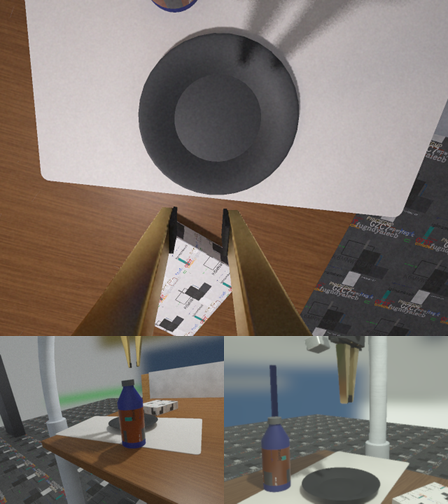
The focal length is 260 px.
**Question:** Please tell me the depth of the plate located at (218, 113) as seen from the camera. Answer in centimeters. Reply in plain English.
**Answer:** It's 29.8 centimetres away.

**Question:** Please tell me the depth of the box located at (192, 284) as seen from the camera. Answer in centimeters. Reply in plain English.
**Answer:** It's 33.6 centimetres away.

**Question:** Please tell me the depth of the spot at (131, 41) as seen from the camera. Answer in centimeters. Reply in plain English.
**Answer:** It's 27.0 centimetres away.

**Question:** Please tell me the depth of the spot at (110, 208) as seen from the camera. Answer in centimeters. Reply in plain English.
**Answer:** It's 33.2 centimetres away.

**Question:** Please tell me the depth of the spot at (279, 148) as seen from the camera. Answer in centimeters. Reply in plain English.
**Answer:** It's 30.5 centimetres away.

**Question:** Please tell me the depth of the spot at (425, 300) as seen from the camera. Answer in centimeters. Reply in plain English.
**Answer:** It's 129.6 centimetres away.

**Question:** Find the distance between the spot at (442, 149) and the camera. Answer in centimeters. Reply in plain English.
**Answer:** About 105.4 centimetres.

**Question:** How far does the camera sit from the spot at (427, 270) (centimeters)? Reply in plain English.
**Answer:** Roughly 123.9 centimetres.

